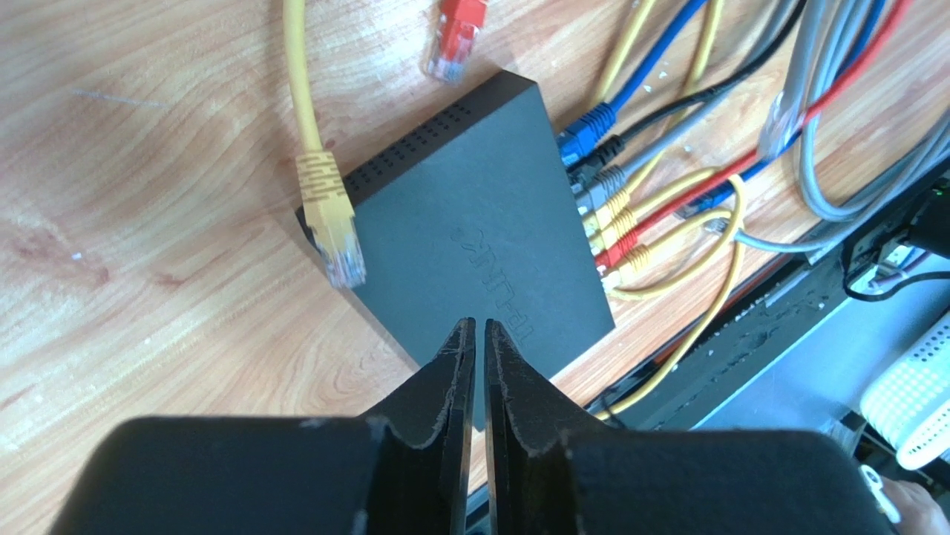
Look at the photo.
**Question:** In the direction the gripper is pointing, how far off is the switch at (468, 234)? Tell me briefly.
**Answer:** 6 cm.

**Question:** To get my fingers lined up with the loose yellow plug at (335, 229), which way and how far do I move sideways? Tell me briefly.
**Answer:** 5 cm left, roughly.

**Question:** how far to the loose red plug at (457, 44) from the fingertips
Tell me briefly.
**Answer:** Looks like 11 cm.

**Question:** how much further forward from the jaw tips to the loose yellow plug at (335, 229)
Answer in a sentence.
**Answer:** I'd say 3 cm.

